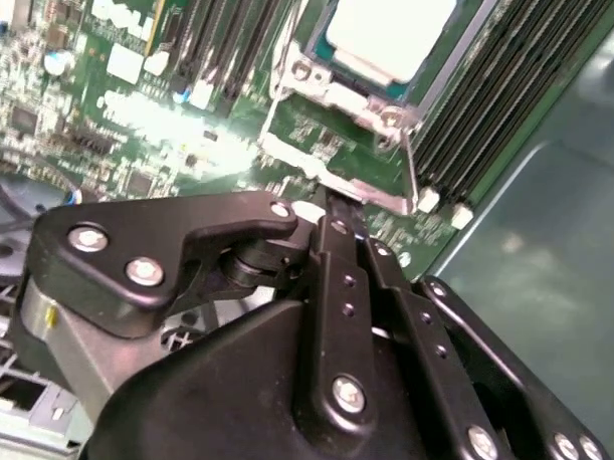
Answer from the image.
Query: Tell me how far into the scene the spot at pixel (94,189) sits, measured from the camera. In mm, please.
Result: 202
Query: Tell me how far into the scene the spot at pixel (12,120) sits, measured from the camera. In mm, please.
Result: 185
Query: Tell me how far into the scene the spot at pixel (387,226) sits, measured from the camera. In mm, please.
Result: 217
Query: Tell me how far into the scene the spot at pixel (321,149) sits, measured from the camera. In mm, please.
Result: 196
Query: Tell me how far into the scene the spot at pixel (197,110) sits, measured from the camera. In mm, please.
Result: 186
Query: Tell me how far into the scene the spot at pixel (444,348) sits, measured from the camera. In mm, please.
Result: 86
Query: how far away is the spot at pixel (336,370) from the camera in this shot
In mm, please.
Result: 65
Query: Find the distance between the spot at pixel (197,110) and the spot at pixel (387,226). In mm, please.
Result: 114
